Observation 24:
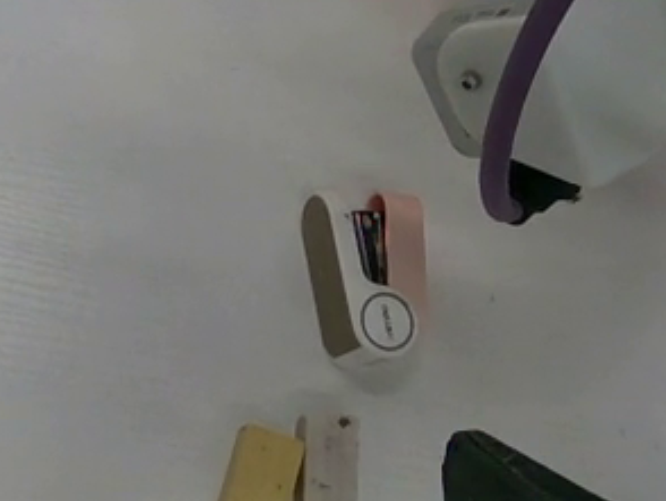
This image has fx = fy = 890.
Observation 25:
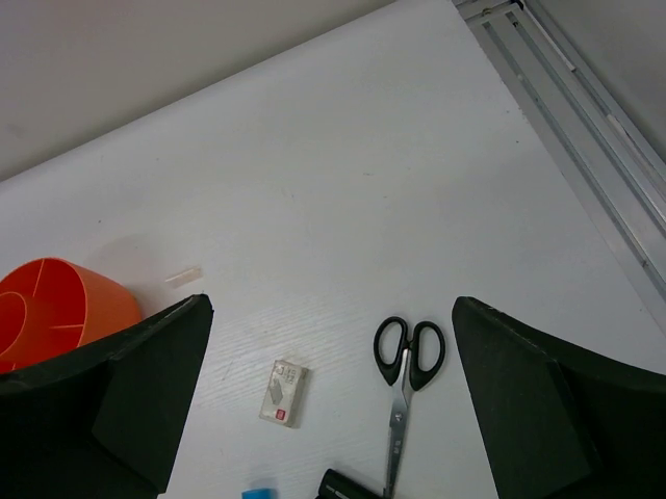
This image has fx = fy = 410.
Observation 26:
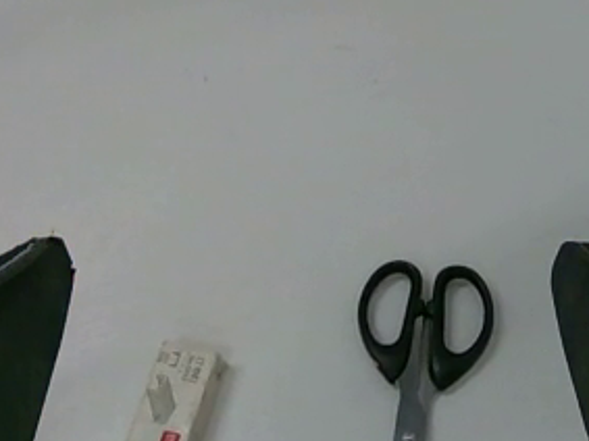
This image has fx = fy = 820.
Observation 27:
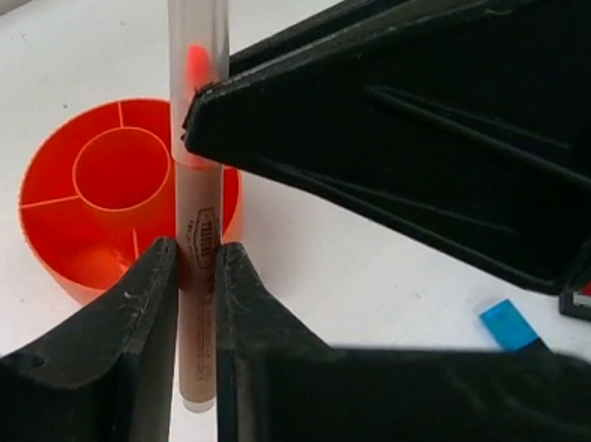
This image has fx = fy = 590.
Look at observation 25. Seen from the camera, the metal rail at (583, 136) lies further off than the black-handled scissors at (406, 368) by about 2.2in.
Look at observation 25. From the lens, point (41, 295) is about 16.0in away.
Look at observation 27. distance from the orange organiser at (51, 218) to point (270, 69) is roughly 12.4in
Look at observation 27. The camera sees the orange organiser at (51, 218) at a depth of 14.9in.
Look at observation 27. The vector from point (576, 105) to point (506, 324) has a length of 13.6in.
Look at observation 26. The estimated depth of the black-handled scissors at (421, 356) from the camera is 15.3in.
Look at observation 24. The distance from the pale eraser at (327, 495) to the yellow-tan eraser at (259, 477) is 1.0in.
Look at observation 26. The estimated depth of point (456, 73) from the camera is 19.1in.
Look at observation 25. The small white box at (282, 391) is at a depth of 15.0in.
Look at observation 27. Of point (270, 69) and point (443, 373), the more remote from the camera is point (270, 69).
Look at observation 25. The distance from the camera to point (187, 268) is 18.9in.
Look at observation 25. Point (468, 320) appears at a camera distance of 5.2in.
